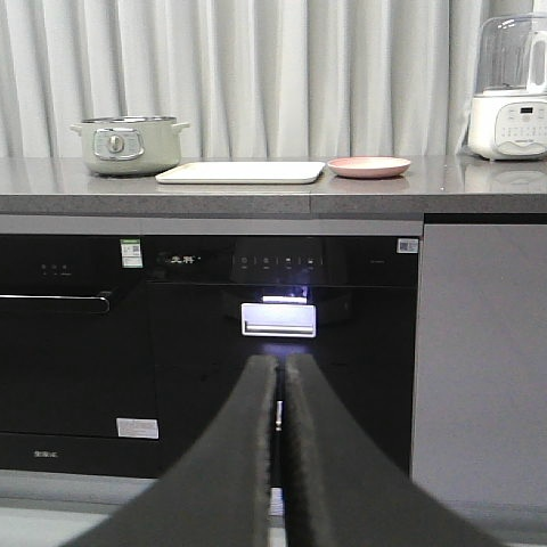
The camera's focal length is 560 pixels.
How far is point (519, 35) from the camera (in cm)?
148.0
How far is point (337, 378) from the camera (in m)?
1.268
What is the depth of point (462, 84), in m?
1.645
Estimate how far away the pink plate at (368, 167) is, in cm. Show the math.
Physical size ≈ 18.2 cm
Endpoints: (328, 167), (408, 167)
Apparent size = 408 - 328 = 80 px
Distance = focal length × physical size / apparent size = 560 × 18.2 / 80 = 127.4 cm
